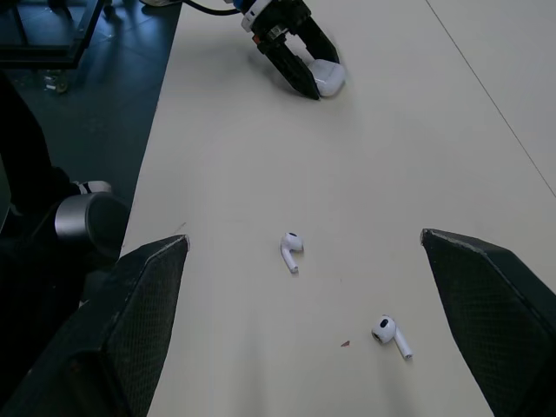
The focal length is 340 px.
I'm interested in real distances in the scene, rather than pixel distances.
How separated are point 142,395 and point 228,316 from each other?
169 millimetres

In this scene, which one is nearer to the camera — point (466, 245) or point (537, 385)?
point (537, 385)

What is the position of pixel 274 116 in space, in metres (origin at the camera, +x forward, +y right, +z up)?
(0.353, -0.004, 0.097)

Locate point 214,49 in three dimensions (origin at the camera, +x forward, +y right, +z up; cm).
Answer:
(41.6, -8.0, 19.9)

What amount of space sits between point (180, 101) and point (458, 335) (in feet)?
1.142

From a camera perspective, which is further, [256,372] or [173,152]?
[173,152]

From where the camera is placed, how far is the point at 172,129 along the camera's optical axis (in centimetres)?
33.7

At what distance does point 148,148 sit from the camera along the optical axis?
0.323 metres

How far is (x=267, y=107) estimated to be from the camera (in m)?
0.361

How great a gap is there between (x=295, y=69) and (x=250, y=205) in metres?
0.164

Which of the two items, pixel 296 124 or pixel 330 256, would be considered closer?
pixel 330 256

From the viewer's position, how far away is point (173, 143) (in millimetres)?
326

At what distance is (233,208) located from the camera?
285 mm

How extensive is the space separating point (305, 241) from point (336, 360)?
9.0 cm

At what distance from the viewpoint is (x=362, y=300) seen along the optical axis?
9.55 inches

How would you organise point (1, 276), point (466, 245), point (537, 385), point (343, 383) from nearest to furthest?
point (537, 385) → point (466, 245) → point (343, 383) → point (1, 276)

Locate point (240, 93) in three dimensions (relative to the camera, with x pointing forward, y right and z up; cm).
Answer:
(37.2, -4.3, 12.9)

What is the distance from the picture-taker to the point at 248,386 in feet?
0.687

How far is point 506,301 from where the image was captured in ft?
0.219

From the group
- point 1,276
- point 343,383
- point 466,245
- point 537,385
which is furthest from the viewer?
point 1,276

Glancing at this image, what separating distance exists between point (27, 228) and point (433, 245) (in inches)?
16.76

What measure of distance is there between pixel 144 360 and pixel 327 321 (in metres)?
0.181

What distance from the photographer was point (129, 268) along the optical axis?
74mm
